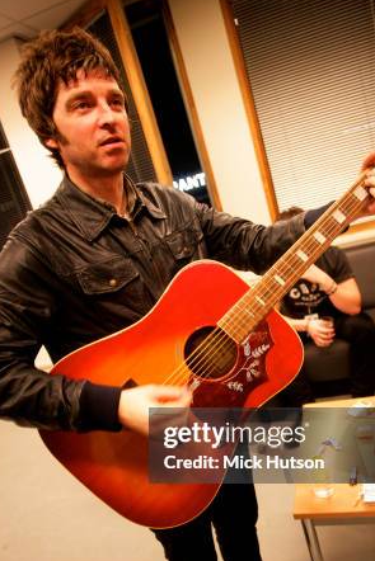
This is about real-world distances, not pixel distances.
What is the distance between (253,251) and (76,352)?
635mm

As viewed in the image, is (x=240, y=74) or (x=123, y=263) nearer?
(x=123, y=263)

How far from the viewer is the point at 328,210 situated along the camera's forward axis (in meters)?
1.08

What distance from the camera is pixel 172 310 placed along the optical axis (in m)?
1.07

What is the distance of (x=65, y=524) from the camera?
8.08 ft

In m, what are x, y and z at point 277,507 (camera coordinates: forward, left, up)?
(2.11, -0.51, -1.28)

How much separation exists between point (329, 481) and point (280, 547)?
641mm

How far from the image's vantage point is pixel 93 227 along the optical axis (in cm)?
113

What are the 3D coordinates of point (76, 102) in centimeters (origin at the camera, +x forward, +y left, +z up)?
(111, 29, 47)

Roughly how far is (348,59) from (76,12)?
238 cm

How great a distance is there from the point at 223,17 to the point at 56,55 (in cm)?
311

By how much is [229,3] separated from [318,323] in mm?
2951

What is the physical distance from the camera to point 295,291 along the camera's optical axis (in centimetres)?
274

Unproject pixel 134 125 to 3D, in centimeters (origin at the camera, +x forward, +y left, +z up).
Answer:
(366, 46, 135)

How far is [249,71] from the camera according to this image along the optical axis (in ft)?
12.4

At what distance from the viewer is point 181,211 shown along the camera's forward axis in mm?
1313

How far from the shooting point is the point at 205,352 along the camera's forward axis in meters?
1.06

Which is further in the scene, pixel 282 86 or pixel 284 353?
pixel 282 86

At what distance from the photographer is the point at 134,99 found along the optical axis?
135 inches

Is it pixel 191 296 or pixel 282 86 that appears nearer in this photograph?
pixel 191 296

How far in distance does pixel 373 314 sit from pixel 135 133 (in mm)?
2598
